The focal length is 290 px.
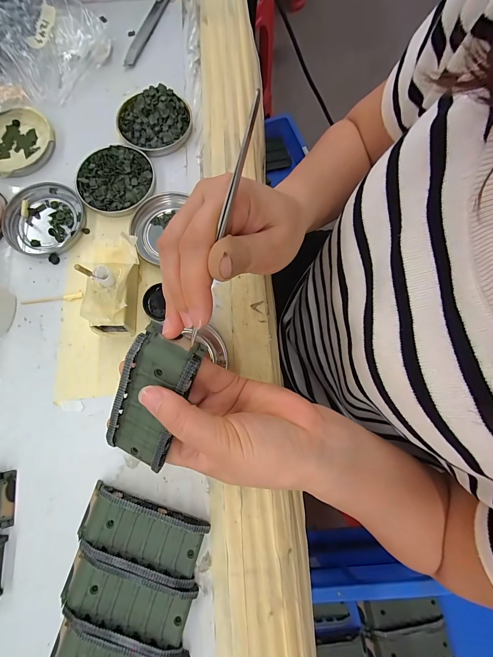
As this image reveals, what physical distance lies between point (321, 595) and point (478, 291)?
34.3 centimetres

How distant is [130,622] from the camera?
0.192 metres

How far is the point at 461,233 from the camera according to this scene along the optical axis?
0.178 metres

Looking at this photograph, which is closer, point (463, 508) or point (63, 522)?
point (63, 522)

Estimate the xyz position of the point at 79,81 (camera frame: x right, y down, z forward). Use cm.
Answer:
(-19.1, -27.6, 31.3)

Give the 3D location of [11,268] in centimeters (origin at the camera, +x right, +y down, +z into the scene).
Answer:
(-23.5, -5.9, 26.1)

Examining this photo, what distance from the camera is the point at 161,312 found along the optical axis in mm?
262

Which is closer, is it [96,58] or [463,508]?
[463,508]

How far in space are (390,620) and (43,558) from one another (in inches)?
16.23

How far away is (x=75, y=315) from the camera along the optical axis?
0.254 metres

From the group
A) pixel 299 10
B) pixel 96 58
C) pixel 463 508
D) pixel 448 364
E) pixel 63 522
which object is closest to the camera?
pixel 448 364

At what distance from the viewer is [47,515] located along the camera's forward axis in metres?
0.212

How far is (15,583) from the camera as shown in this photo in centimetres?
19.9

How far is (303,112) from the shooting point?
5.814 feet

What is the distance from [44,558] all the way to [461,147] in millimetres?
403

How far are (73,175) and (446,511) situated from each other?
466 mm

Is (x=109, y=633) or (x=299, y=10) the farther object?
(x=299, y=10)

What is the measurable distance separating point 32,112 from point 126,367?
32.9 centimetres

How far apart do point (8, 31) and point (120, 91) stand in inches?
5.05

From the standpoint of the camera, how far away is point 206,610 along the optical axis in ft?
0.680

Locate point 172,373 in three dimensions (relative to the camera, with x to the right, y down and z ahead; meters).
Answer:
(-0.048, 0.029, 0.173)

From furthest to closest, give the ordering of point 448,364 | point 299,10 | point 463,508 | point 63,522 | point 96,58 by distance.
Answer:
point 299,10
point 96,58
point 463,508
point 63,522
point 448,364

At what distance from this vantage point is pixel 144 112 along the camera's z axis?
308 millimetres
